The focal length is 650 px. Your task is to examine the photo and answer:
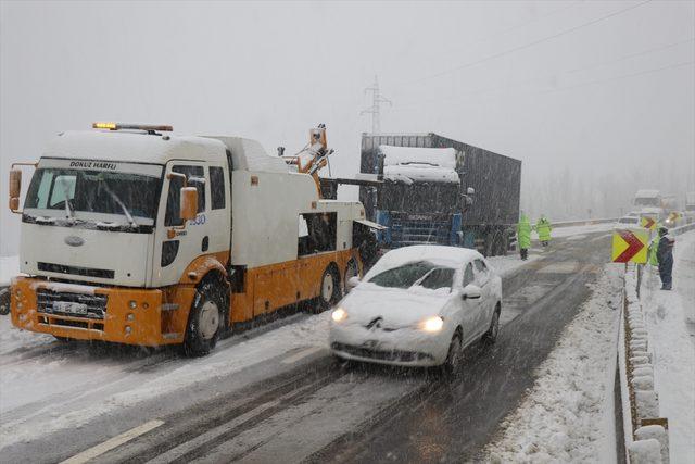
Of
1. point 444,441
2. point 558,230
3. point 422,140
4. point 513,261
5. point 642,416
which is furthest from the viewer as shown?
point 558,230

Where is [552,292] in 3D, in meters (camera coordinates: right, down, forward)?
(5.14, 1.53, 16.28)

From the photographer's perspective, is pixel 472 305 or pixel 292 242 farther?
pixel 292 242

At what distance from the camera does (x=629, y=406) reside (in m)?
5.68

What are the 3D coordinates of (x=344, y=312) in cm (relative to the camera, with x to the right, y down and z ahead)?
(-4, 106, 854)

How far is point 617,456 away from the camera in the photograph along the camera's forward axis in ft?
18.3

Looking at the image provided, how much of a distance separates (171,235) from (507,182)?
21808 mm

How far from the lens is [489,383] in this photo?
8.28 meters

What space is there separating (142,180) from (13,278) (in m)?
2.18

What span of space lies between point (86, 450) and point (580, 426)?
15.8ft

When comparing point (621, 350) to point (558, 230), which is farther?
point (558, 230)

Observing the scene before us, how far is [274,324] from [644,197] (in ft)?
181

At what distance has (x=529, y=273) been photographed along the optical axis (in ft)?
67.7

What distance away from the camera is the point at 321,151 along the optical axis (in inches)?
574

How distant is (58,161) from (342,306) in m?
4.25

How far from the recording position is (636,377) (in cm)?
540

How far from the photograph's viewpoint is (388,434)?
6.37 meters

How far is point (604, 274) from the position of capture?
20531 mm

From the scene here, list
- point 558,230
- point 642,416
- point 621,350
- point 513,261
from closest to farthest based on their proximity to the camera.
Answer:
point 642,416 → point 621,350 → point 513,261 → point 558,230

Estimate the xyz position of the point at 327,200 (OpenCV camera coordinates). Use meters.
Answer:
(-0.42, -0.66, 13.56)

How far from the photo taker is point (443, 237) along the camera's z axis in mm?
19578

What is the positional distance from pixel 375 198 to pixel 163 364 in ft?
38.9

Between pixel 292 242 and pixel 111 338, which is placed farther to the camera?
pixel 292 242
